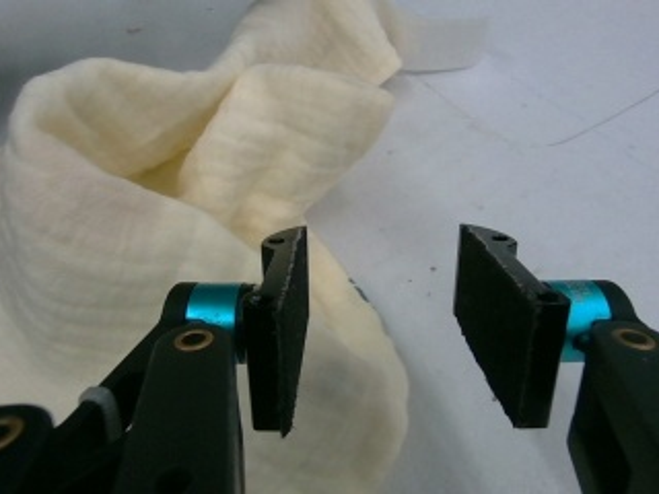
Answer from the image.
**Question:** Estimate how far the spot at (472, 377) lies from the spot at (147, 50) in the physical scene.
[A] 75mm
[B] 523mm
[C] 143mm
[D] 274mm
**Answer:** D

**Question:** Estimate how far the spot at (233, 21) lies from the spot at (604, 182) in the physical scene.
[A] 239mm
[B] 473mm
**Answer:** A

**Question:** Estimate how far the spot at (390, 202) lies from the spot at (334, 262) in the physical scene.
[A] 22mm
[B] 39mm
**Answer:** B

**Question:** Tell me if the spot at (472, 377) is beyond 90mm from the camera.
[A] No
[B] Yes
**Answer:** B

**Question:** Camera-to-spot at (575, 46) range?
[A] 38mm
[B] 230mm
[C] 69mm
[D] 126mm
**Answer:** B

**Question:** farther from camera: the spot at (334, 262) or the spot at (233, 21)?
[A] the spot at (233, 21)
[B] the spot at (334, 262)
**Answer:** A

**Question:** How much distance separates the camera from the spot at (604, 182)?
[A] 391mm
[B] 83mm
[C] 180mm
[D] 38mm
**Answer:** C

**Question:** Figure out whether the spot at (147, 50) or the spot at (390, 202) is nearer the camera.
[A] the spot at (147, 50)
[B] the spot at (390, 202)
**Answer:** B

